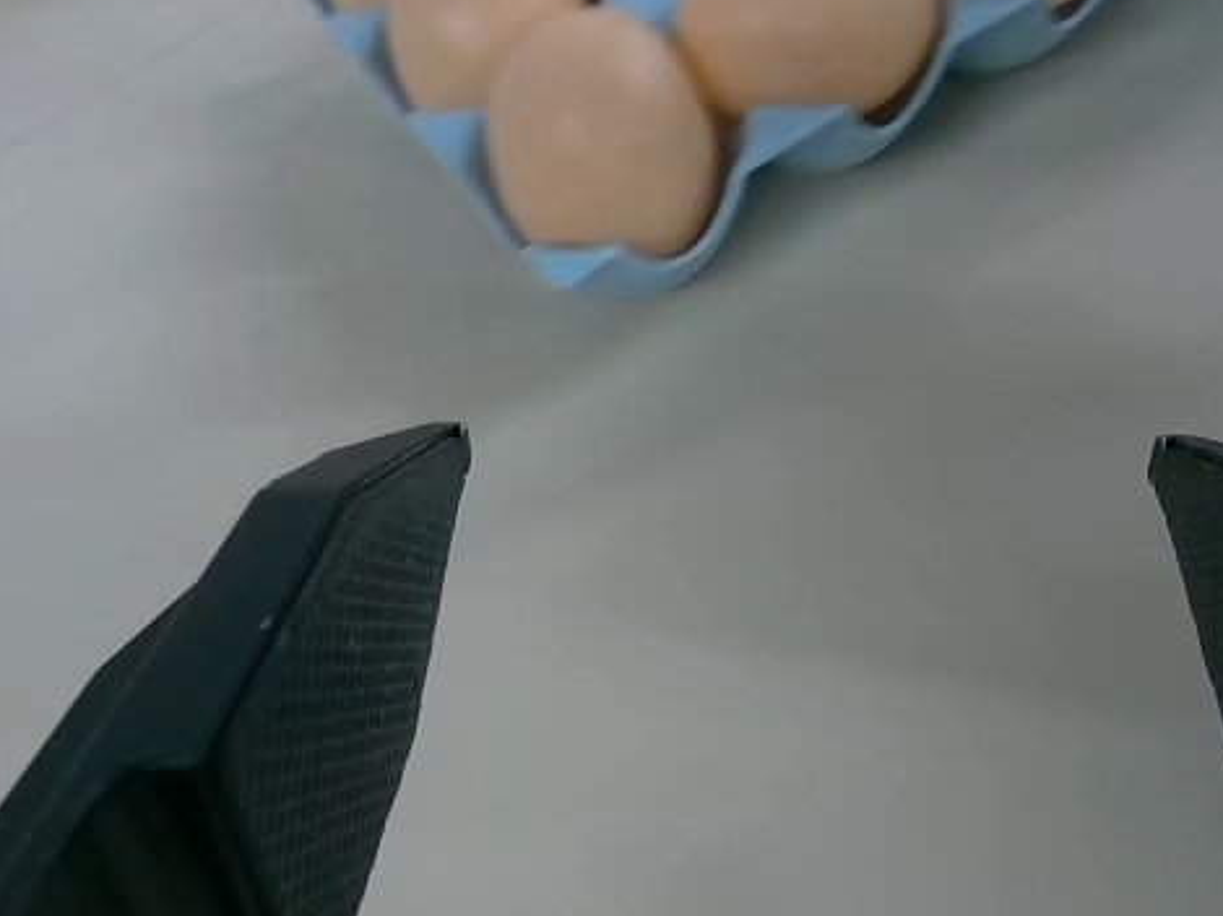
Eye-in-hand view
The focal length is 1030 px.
Side to side, the width of the egg at x=602, y=149 is about 44 mm.
The range from the camera to the egg at x=602, y=149 is 181 mm.
